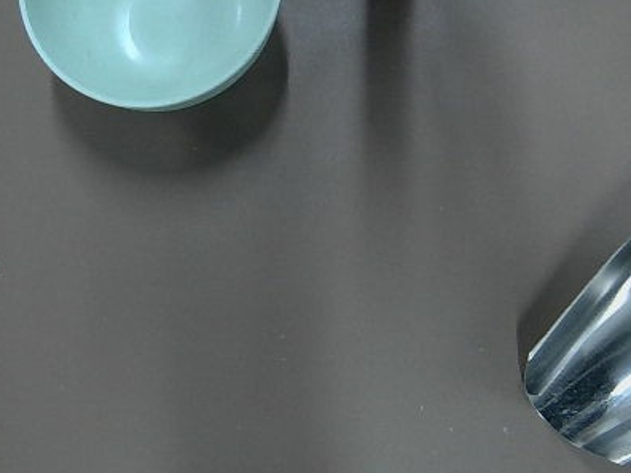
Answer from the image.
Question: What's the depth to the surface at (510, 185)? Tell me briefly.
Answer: 39.9 centimeters or so.

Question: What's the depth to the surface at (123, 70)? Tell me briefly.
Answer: 40.2 centimeters or so.

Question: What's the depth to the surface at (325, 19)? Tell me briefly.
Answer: 41.5 centimeters or so.

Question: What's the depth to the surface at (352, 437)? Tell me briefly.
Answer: 39.0 centimeters or so.

